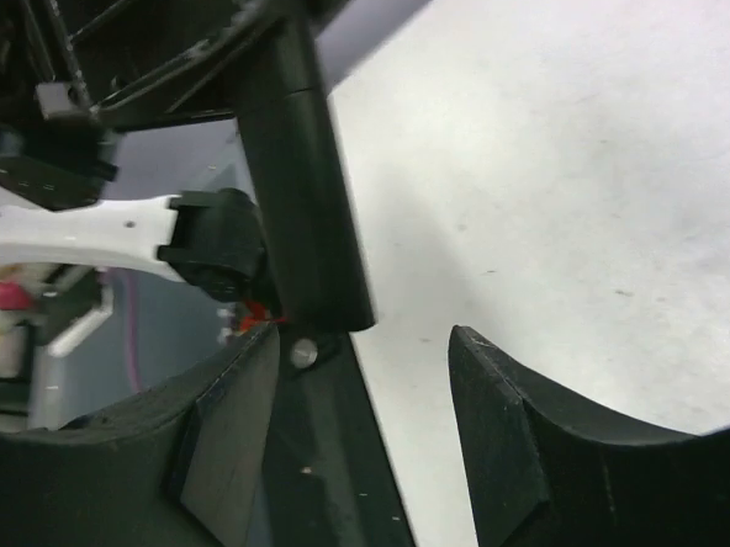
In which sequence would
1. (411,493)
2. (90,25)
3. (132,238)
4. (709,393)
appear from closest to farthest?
(90,25) → (709,393) → (411,493) → (132,238)

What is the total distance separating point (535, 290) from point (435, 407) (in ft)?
0.394

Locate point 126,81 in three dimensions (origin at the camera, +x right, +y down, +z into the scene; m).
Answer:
(-0.074, -0.060, 0.151)

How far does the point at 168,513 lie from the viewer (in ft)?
0.231

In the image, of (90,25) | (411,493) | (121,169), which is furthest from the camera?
(121,169)

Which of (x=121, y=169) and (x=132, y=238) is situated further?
(x=121, y=169)

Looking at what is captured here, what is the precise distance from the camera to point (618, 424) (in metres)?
0.074

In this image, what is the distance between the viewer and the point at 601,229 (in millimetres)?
356

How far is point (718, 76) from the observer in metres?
0.345

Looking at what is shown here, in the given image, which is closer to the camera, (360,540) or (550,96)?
(360,540)

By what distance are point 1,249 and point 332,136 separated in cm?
42.0

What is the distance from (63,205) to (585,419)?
31.8 cm

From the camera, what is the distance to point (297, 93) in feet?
0.386

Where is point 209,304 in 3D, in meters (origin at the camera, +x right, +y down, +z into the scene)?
(-0.191, 0.039, 0.597)

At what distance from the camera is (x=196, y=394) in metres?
0.089

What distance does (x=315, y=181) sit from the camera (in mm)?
122

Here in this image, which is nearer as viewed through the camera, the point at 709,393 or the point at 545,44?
the point at 709,393

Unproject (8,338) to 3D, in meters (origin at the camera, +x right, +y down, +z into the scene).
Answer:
(-1.601, 0.290, 2.172)

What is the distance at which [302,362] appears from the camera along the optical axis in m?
0.473

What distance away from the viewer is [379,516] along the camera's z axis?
0.377 m

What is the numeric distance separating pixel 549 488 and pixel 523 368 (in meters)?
0.039

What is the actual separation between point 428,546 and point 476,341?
11.31 inches

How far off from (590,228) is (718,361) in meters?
0.123
